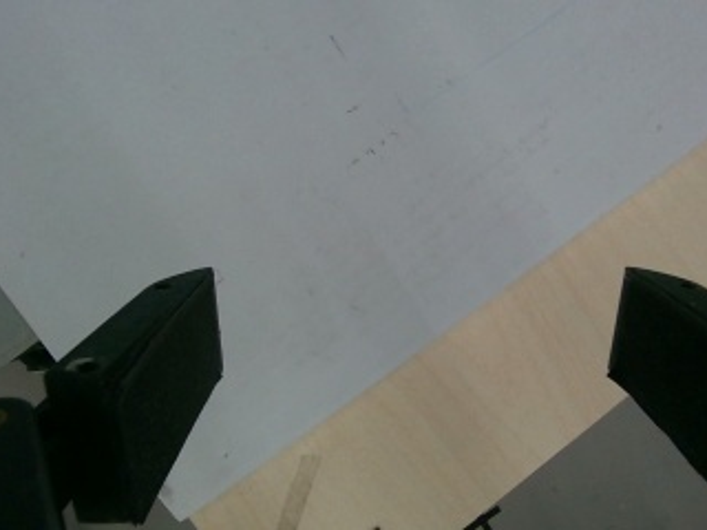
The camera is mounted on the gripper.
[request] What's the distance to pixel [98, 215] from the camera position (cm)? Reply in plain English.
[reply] 27.5 cm from the camera.
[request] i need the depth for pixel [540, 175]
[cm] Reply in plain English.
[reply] Depth: 29.8 cm.
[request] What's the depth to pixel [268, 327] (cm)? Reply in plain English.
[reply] Close to 28.1 cm.
